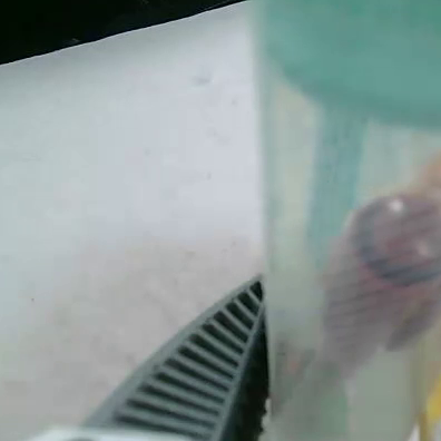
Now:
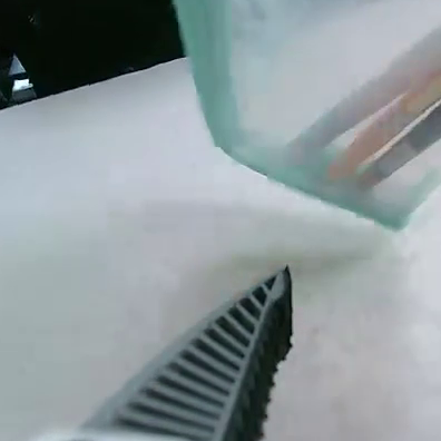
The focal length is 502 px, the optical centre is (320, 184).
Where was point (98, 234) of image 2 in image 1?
[21, 227]
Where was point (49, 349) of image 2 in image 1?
out of view
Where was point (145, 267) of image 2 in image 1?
[75, 268]
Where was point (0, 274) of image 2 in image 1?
out of view
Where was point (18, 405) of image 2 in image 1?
out of view
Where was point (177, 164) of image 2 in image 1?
[122, 146]
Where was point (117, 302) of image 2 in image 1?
[37, 310]
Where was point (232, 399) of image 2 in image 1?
on the gripper
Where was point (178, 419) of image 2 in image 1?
on the gripper
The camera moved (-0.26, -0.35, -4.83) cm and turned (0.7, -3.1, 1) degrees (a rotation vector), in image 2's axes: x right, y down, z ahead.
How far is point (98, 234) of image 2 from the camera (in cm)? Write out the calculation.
Match in image 1: (21, 227)
Lens distortion: small
Without the rotation = (21, 227) rotated by (-0.7, 3.1, -1) degrees = (57, 237)
Parallax in x = 57 - 98 = -41 px
Pixels from centre = 57 - 320 = -263 px
Depth = (focal length * move right - pixels from centre * move ahead) / parallax = (502 * (-0.26) - (-263) * (-4.83)) / (-41) = (-130.52 - 1270.29) / (-41) = -1400.81 / (-41) = 34.2 cm
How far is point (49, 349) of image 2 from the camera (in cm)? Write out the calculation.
Match in image 1: out of view, so can't triangulate
Estimated depth ~ 28.6 cm
